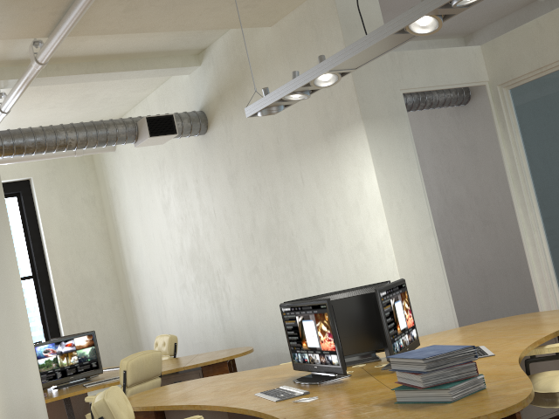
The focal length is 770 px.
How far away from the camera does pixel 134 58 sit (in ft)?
30.9

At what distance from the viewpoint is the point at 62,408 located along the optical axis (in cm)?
965

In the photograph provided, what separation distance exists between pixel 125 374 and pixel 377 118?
3474 millimetres

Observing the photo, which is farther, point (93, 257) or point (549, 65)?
point (93, 257)

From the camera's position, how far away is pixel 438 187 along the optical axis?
13.4 meters

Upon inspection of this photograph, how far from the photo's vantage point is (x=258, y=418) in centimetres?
612

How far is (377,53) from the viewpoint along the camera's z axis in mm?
5704

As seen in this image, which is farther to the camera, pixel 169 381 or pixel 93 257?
pixel 93 257

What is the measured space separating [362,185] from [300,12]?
1928 millimetres

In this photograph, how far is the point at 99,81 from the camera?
9462 mm

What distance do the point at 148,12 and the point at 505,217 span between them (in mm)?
7210

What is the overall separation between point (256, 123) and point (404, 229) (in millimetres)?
2358

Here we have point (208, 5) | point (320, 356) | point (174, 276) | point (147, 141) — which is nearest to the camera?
point (320, 356)

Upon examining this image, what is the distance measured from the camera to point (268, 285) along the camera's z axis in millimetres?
9330

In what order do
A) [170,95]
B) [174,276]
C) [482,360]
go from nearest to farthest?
[482,360] → [170,95] → [174,276]

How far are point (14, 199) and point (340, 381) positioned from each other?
17430 mm

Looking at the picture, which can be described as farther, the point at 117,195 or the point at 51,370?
the point at 117,195

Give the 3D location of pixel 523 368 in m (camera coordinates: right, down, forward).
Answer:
(1.75, 1.17, 5.94)

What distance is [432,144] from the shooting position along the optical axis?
13.4m

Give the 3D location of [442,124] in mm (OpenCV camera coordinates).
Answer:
(2575, -1364, 13150)

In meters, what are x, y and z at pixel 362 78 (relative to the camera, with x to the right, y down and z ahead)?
(0.77, -1.26, 7.70)

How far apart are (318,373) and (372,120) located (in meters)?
3.01

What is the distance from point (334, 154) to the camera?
8.01m
